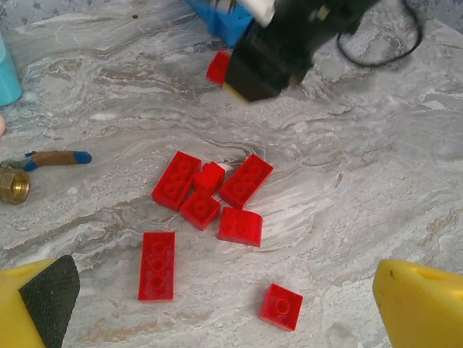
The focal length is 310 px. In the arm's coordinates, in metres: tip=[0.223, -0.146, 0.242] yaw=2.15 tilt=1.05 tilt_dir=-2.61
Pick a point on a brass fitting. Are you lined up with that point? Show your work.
Brass fitting: pixel (7, 185)
Where the gripper would land, going straight down: (206, 340)
Offset right in the picture ≈ -0.212 m
Offset up in the picture ≈ 0.135 m
Picture right, in the arm's axes = (cos(yaw), sin(yaw)) = (cos(2.15), sin(2.15)) = (-0.547, 0.837)
Picture up, in the arm's axes = (-sin(yaw), cos(yaw)) = (-0.837, -0.547)
Move = offset right · picture right + offset up · picture up = -0.212 · (-0.547, 0.837) + 0.135 · (-0.837, -0.547) = (0.003, -0.251) m
Goal = tip + move = (0.223, -0.146) + (0.003, -0.251) = (0.226, -0.397) m
Distance to move = √(0.003² + (-0.251)²) = 0.251 m
Lined up (within 0.02 m)? 0.251 ≥ 0.02, so no
